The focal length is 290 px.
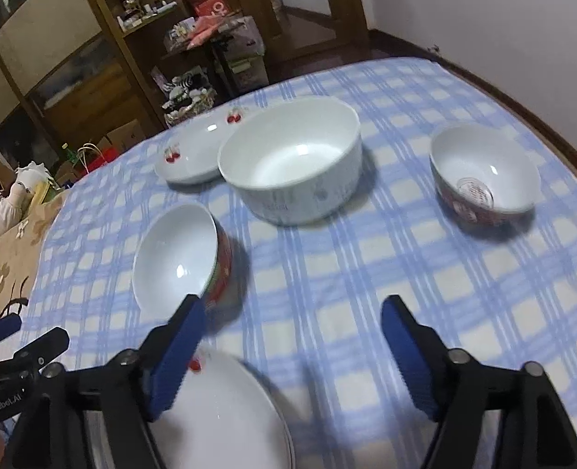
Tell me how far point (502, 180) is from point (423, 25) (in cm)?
157.1

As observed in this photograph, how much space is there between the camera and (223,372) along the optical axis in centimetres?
20.3

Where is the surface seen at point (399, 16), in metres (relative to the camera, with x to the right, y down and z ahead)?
(0.702, -1.376, 1.325)

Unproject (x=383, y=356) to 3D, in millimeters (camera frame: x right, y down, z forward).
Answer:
(69, 90, 189)

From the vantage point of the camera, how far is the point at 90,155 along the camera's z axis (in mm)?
1010

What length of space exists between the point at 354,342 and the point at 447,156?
0.198m

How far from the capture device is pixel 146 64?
1.189m

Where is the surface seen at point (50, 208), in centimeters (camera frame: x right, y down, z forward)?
(-61.3, -6.0, 54.5)

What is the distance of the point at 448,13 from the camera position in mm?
920

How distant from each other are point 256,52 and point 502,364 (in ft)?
5.591

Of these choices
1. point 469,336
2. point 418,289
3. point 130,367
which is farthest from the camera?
point 418,289

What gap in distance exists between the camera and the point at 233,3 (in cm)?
139.0

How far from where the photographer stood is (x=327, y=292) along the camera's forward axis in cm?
23.1

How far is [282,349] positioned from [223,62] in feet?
4.599

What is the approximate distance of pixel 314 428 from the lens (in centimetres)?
17.5

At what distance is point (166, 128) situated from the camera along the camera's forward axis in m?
1.391

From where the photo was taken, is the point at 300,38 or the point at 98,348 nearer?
the point at 98,348

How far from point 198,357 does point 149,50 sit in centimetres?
163.9

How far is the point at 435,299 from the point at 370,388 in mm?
84

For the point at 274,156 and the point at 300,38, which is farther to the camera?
the point at 300,38

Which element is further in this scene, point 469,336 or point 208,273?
point 208,273

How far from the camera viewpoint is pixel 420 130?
0.311 meters

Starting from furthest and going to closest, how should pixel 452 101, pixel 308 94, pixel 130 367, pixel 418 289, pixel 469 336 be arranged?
pixel 308 94 → pixel 452 101 → pixel 418 289 → pixel 469 336 → pixel 130 367
